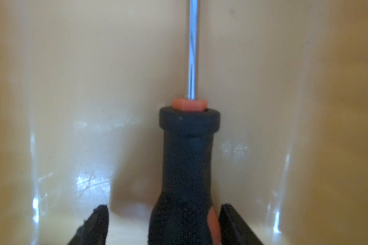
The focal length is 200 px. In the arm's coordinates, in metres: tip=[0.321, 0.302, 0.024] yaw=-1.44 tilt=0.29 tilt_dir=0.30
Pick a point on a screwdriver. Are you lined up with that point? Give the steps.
Screwdriver: pixel (185, 160)
Spot straight below the gripper: (163, 210)
Error right in the picture ≈ 0.010 m
Error up in the picture ≈ 0.028 m
Picture right, in the arm's axes = (cos(yaw), sin(yaw)) = (cos(-1.44), sin(-1.44)) = (0.130, -0.991)
Picture up, in the arm's axes = (-sin(yaw), cos(yaw)) = (0.991, 0.130)
Move = error right × picture right + error up × picture up = 0.010 × (0.130, -0.991) + 0.028 × (0.991, 0.130) = (0.029, -0.006) m
Target = tip + move = (0.321, 0.302) + (0.029, -0.006) = (0.350, 0.296) m
Distance to move = √(0.029² + (-0.006)²) = 0.030 m
Lined up (within 0.02 m)? 0.030 ≥ 0.02, so no
